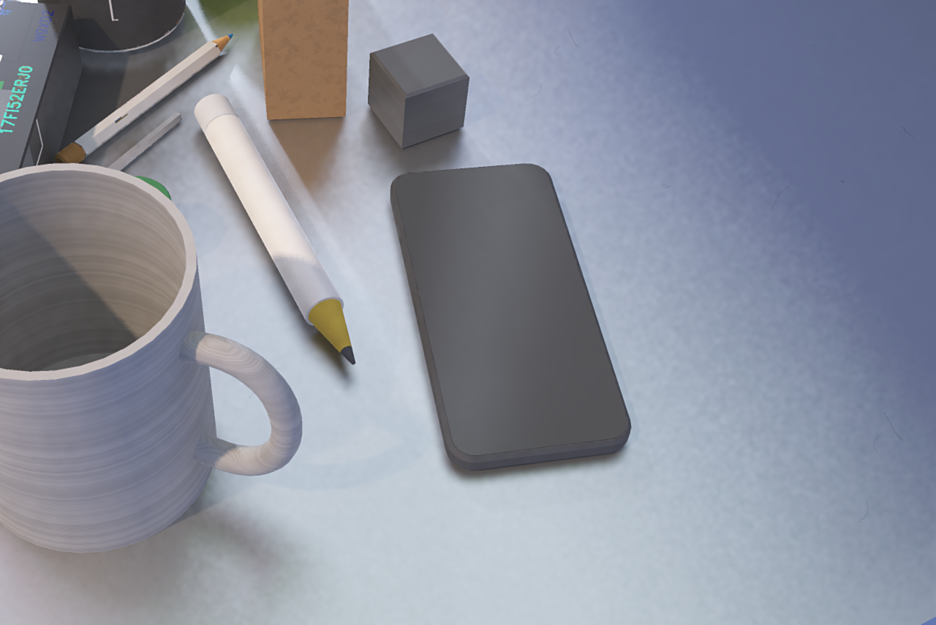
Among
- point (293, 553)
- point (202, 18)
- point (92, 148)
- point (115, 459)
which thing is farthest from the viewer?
point (202, 18)

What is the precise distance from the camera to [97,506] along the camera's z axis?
412mm

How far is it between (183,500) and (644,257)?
216mm

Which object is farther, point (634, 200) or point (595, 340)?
point (634, 200)

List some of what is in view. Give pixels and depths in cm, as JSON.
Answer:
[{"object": "phone", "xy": [505, 318], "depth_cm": 50.2}, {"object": "marker", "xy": [275, 222], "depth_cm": 51.2}]

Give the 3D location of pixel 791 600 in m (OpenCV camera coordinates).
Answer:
(0.112, 0.100, 0.447)

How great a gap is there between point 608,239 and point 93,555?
24.3 cm

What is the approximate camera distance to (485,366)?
1.598ft

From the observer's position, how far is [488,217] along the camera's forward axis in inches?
21.03

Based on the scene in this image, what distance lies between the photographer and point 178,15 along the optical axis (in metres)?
0.593

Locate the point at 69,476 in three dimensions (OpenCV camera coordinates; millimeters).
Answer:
(-122, 50, 396)

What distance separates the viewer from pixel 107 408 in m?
0.375

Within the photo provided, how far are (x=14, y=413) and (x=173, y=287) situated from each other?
0.260ft

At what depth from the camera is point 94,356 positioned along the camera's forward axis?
47.8cm

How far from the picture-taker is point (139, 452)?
0.400 metres

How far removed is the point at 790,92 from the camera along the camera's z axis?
61.3 cm

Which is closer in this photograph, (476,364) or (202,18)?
(476,364)

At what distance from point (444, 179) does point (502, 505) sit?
15.3 cm
